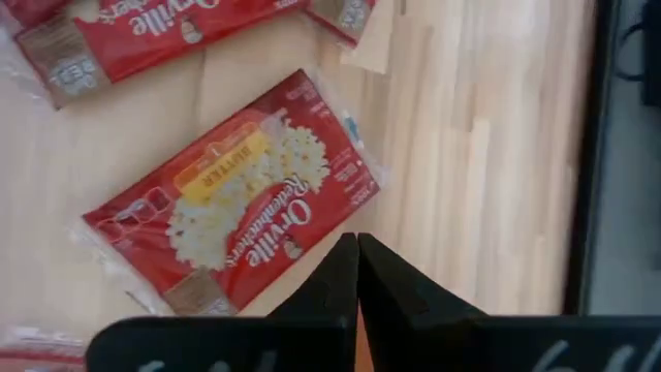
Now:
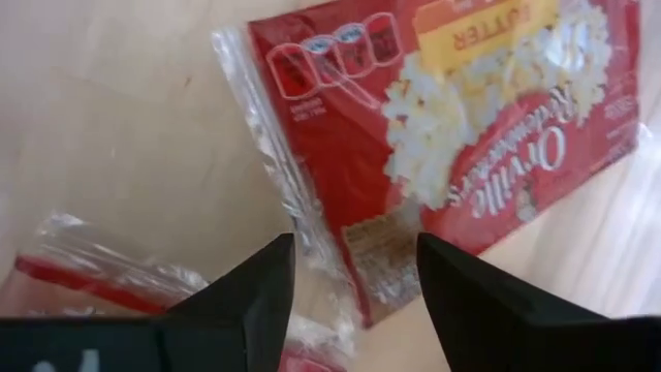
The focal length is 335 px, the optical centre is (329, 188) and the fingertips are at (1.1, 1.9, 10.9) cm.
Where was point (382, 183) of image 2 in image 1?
[177, 265]
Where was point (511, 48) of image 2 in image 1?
[241, 172]
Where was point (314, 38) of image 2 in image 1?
[118, 213]
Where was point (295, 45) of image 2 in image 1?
[108, 219]
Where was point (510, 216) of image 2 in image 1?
[283, 258]
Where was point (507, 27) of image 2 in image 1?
[235, 163]
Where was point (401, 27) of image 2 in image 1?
[167, 190]
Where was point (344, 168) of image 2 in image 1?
[150, 268]
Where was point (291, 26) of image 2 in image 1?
[103, 212]
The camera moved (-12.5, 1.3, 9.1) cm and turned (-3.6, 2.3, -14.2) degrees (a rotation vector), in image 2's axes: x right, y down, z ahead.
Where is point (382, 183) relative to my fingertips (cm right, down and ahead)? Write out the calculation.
Same point in image 1: (177, 265)
Lens distortion: small
With the camera's turn undone = (177, 265) rotated by (3.6, -2.3, 14.2) degrees = (150, 203)
Shift in x = 150 - 382 = -232 px
Pixels from centre = 150 - 329 = -179 px
Depth = (focal length * move right - pixels from centre * move ahead) / shift = (335 * (-12.5) - (-179) * 9.1) / (-232) = (-4187.5 - (-1628.9)) / (-232) = -2558.6 / (-232) = 11.0 cm
Right of the camera = (x - centre x) * depth / focal length = (382 - 329) * 11.0 / 335 = 1.7 cm
Down from the camera = (y - centre y) * depth / focal length = (183 - 188) * 11.0 / 335 = -0.2 cm
Offset = (right, down, depth) - fingertips = (1.7, -0.2, 11.0) - (1.1, 1.9, 10.9) = (0.6, -2.1, 0.1) cm
Between the fingers? no
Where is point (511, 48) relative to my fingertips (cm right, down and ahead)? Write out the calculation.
Same point in image 1: (241, 172)
Lens distortion: small
With the camera's turn undone = (241, 172) rotated by (3.6, -2.3, 14.2) degrees = (235, 128)
Shift in x = 235 - 511 = -276 px
Pixels from centre = 235 - 329 = -94 px
Depth = (focal length * move right - pixels from centre * move ahead) / shift = (335 * (-12.5) - (-94) * 9.1) / (-276) = (-4187.5 - (-855.4)) / (-276) = -3332.1 / (-276) = 12.1 cm
Right of the camera = (x - centre x) * depth / focal length = (511 - 329) * 12.1 / 335 = 6.6 cm
Down from the camera = (y - centre y) * depth / focal length = (48 - 188) * 12.1 / 335 = -5.1 cm
Offset = (right, down, depth) - fingertips = (6.6, -5.1, 12.1) - (1.1, 1.9, 10.9) = (5.5, -7.0, 1.2) cm
Between the fingers? no
